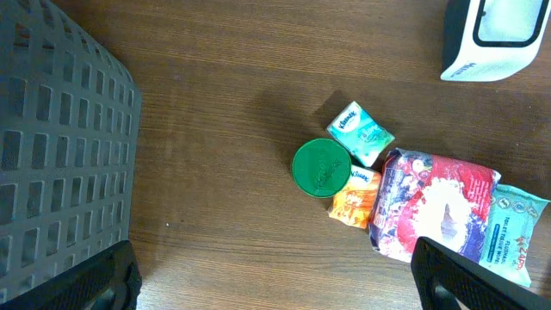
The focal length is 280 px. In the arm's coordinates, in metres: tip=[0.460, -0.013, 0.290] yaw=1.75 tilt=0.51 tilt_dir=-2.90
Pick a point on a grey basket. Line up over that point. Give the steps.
Grey basket: at (71, 96)
Going straight down, the gripper lands at: (282, 190)
Offset right in the picture ≈ -0.183 m
Offset up in the picture ≈ 0.090 m
Picture right, in the arm's axes = (cos(yaw), sin(yaw)) = (cos(1.75), sin(1.75)) = (-0.178, 0.984)
Picture up, in the arm's axes = (-sin(yaw), cos(yaw)) = (-0.984, -0.178)
Move = offset right × picture right + offset up × picture up = -0.183 × (-0.178, 0.984) + 0.090 × (-0.984, -0.178) = (-0.056, -0.196) m
New position = tip + move = (0.460, -0.013) + (-0.056, -0.196) = (0.404, -0.209) m
Distance to move = √((-0.056)² + (-0.196)²) = 0.204 m
Lined up before moving (within 0.02 m)? 0.204 ≥ 0.02, so no
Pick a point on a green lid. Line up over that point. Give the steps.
Green lid: at (322, 164)
Going straight down, the gripper lands at: (282, 190)
Offset right in the picture ≈ 0.045 m
Offset up in the picture ≈ 0.035 m
Picture right, in the arm's axes = (cos(yaw), sin(yaw)) = (cos(1.75), sin(1.75)) = (-0.178, 0.984)
Picture up, in the arm's axes = (-sin(yaw), cos(yaw)) = (-0.984, -0.178)
Move = offset right × picture right + offset up × picture up = 0.045 × (-0.178, 0.984) + 0.035 × (-0.984, -0.178) = (-0.042, 0.038) m
New position = tip + move = (0.460, -0.013) + (-0.042, 0.038) = (0.418, 0.025) m
Distance to move = √((-0.042)² + 0.038²) = 0.057 m
Lined up before moving (within 0.02 m)? 0.057 ≥ 0.02, so no
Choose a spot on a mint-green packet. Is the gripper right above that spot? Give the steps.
Mint-green packet: at (517, 207)
Going straight down, the gripper lands at: (282, 190)
Offset right in the picture ≈ 0.293 m
Offset up in the picture ≈ -0.014 m
Picture right, in the arm's axes = (cos(yaw), sin(yaw)) = (cos(1.75), sin(1.75)) = (-0.178, 0.984)
Picture up, in the arm's axes = (-sin(yaw), cos(yaw)) = (-0.984, -0.178)
Move = offset right × picture right + offset up × picture up = 0.293 × (-0.178, 0.984) + (-0.014) × (-0.984, -0.178) = (-0.038, 0.291) m
New position = tip + move = (0.460, -0.013) + (-0.038, 0.291) = (0.422, 0.278) m
Distance to move = √((-0.038)² + 0.291²) = 0.293 m
Lined up (within 0.02 m)? 0.293 ≥ 0.02, so no
